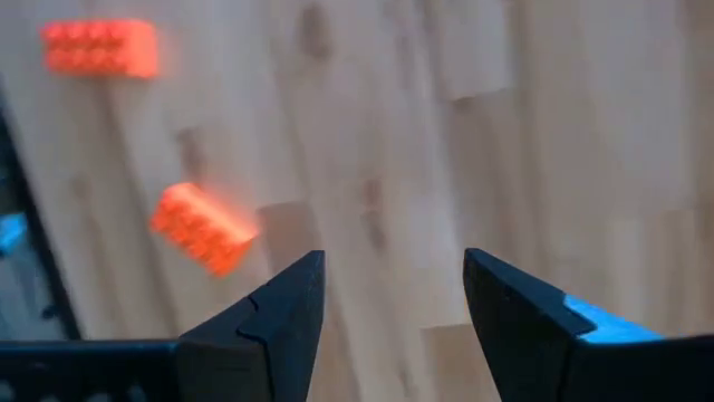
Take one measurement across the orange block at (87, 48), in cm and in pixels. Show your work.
True size ≈ 6.8 cm
Edge pixels: (46, 48), (155, 48)
Size in pixels = 155 - 46 = 109 px
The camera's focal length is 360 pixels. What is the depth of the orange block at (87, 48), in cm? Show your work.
Depth = focal length * true size / size in pixels = 360 * 6.8 / 109 = 22.5 cm
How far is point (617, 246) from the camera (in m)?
0.21
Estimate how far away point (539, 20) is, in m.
0.20
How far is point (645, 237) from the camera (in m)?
0.21
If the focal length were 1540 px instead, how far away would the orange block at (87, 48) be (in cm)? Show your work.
Depth = focal length * true size / size in pixels = 1540 * 6.8 / 109 = 96.1 cm
